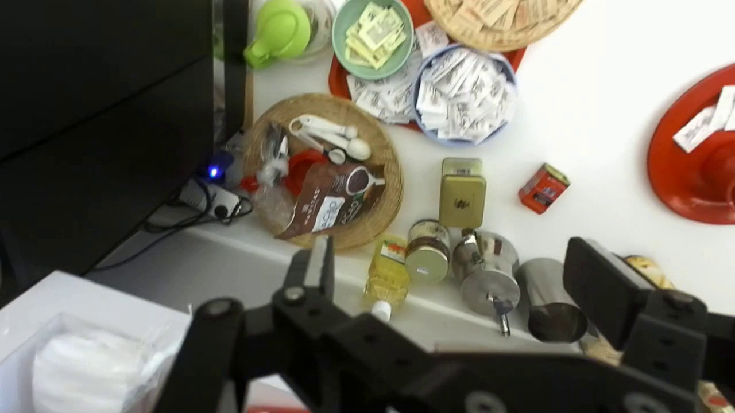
Please tell me the depth of the wicker basket @ (321, 103) as seen from the camera. Measure in cm. Answer: 69.3
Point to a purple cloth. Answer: not found
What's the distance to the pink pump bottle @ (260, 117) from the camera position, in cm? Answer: no pink pump bottle in this image
Is there an oil bottle in view? True or false? Answer: true
depth from camera for the surface at (242, 394)
Measure in cm. Answer: 10.2
Estimate how far from the lens the surface at (664, 228) is. Measure in cm. Answer: 71.7
